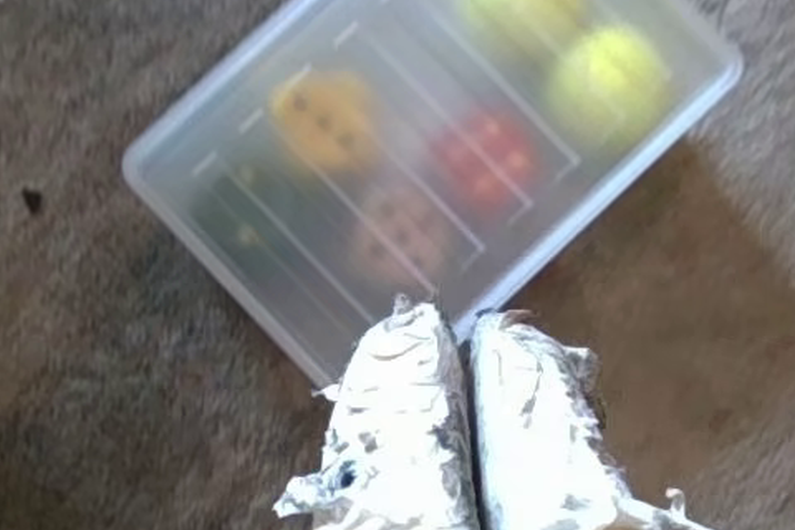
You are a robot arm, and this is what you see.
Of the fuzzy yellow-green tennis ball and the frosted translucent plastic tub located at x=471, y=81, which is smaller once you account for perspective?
fuzzy yellow-green tennis ball
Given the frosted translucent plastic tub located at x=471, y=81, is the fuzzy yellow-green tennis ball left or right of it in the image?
right
